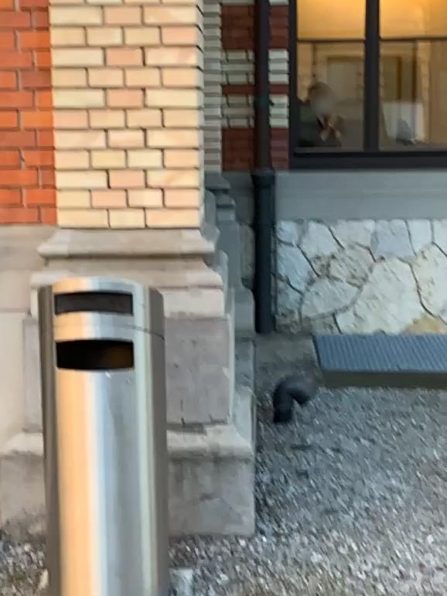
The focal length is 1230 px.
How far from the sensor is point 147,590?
150 inches

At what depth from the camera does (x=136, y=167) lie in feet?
14.2

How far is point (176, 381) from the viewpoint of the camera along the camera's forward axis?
431cm

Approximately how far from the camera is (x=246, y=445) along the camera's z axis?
4468mm

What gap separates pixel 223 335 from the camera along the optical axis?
4.34 metres

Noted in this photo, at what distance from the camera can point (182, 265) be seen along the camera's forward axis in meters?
4.32

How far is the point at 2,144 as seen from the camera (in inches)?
183

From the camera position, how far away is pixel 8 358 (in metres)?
4.74
